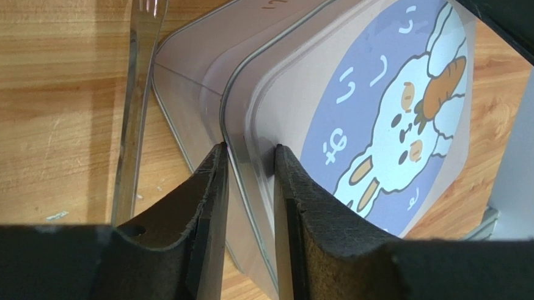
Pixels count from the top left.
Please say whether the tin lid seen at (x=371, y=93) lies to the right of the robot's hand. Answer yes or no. yes
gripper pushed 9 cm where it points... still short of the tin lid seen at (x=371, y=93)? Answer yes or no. no
